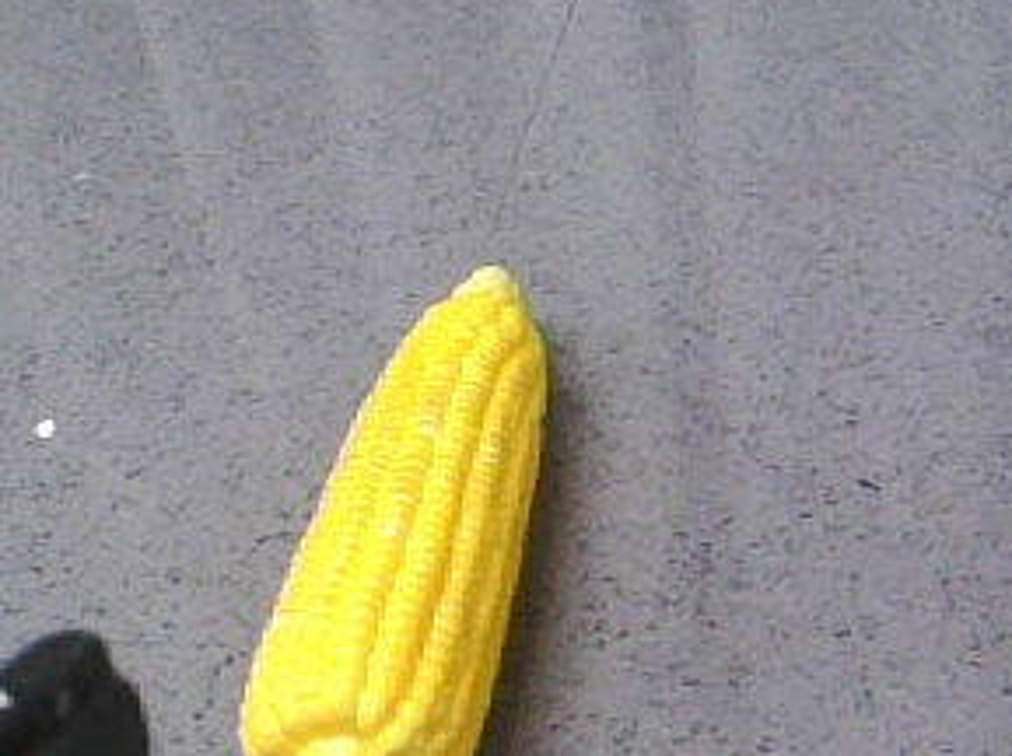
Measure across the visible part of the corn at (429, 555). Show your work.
Real span: about 4.9 cm
Endpoints: (314, 517), (520, 586)
Apparent span = sqrt((520 - 314)^2 + (586 - 517)^2) = 217 px
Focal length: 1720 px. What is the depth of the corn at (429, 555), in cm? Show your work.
Distance = focal length * real span / apparent span = 1720 * 4.9 / 217 = 38.8 cm
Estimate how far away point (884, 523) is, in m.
0.429
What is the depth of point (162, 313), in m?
0.534
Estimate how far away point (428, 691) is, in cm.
34.0
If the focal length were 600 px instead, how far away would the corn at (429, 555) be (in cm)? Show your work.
Distance = focal length * real span / apparent span = 600 * 4.9 / 217 = 13.5 cm
